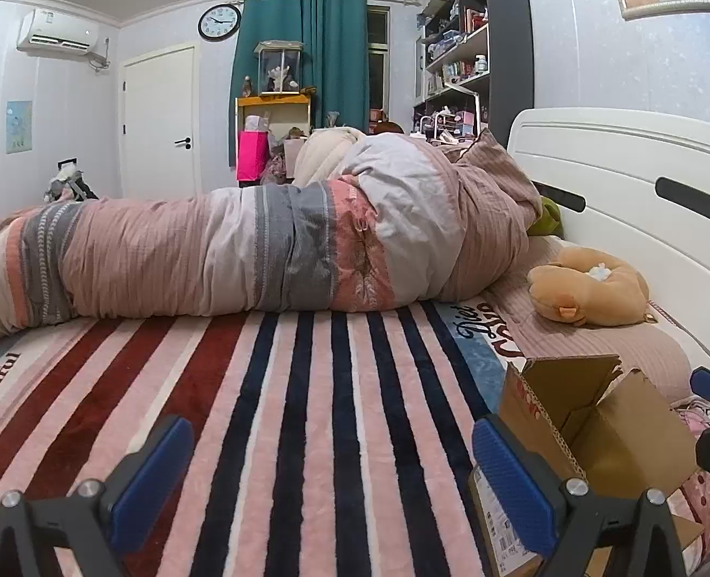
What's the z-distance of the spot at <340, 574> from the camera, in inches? The depth of the spot at <340, 574> is 8.6 inches.
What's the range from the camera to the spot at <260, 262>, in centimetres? From the viewpoint of this photo, the spot at <260, 262> is 59.2 centimetres away.
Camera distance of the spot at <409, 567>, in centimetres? From the lens, the spot at <409, 567> is about 22.6 centimetres away.
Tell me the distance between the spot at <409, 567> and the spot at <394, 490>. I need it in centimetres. The real-world distance between the spot at <409, 567> and the spot at <394, 490> is approximately 9.8 centimetres.
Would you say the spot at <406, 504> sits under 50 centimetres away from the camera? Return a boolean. true
